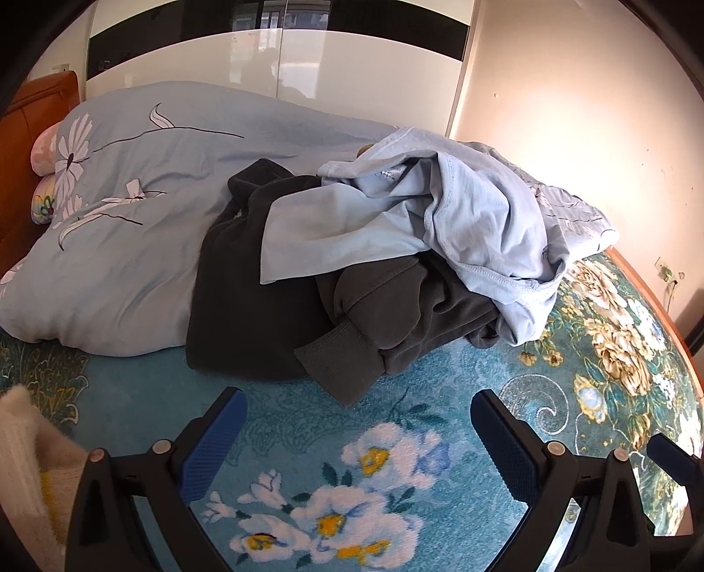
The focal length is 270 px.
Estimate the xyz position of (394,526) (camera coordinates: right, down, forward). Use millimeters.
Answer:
(35, 202, 189)

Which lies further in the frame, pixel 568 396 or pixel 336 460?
pixel 568 396

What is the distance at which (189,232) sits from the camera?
0.30m

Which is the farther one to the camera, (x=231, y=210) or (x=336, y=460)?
(x=231, y=210)

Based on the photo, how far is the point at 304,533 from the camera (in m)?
0.18

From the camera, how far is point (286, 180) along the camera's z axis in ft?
1.20

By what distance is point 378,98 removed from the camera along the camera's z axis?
1.14 meters

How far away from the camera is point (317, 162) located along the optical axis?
64.4cm

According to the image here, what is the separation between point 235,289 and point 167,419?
17.0 cm

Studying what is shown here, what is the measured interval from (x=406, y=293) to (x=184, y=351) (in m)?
0.27

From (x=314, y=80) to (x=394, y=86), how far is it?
439mm

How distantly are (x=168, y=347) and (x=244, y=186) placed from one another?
0.27 metres

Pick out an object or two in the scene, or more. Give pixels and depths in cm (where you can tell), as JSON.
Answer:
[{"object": "dark grey sweatshirt", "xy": [273, 308], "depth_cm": 26.3}, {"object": "crumpled light blue shirt", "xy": [440, 219]}, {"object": "teal floral bedspread", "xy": [307, 422], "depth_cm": 25.5}, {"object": "light blue floral duvet", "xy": [123, 229]}, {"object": "white-yellow cloth", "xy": [26, 461]}]

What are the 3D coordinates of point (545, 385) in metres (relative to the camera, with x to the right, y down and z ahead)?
(0.268, 0.109, 0.303)

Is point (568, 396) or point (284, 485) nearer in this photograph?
point (284, 485)

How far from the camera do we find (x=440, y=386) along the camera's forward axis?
0.975ft

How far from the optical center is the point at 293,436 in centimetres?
24.3

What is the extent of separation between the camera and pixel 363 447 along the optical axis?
243mm
